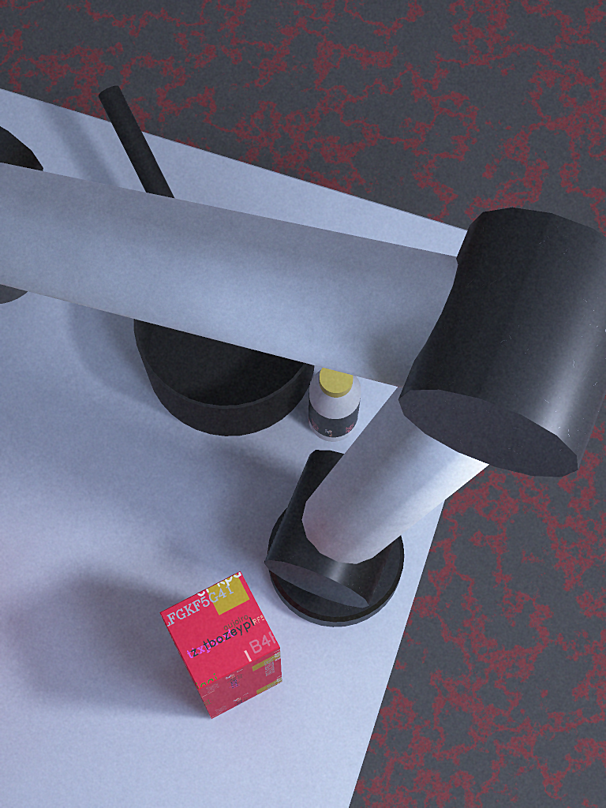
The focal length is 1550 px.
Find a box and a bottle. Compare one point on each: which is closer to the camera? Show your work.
Box: pixel (225, 644), depth ~ 121.4 cm
Bottle: pixel (334, 404), depth ~ 138.6 cm
Comparison: 121.4 < 138.6
Closer to the camera: box
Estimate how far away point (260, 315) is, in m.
0.83
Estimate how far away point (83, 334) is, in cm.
151.0
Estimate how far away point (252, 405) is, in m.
1.39
